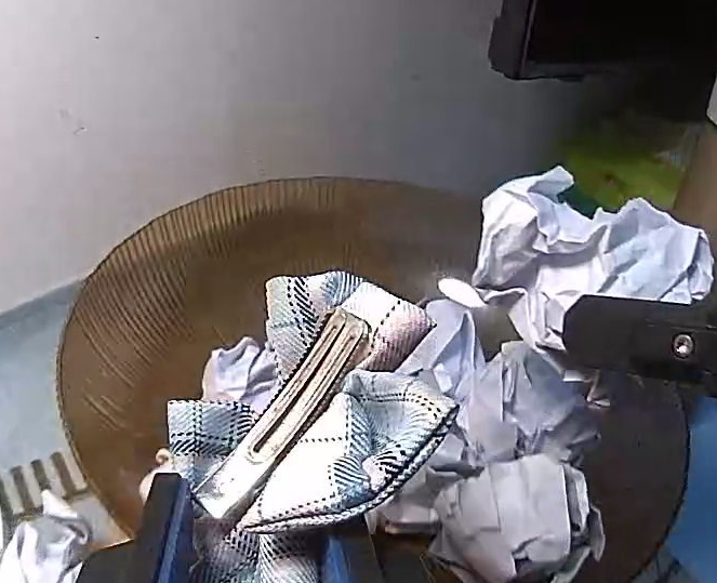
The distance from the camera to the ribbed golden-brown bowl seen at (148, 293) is 31cm.
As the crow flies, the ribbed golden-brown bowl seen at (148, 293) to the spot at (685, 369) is 25cm.
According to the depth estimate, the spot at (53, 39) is 26cm from the camera.
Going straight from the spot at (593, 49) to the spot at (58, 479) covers 34cm.
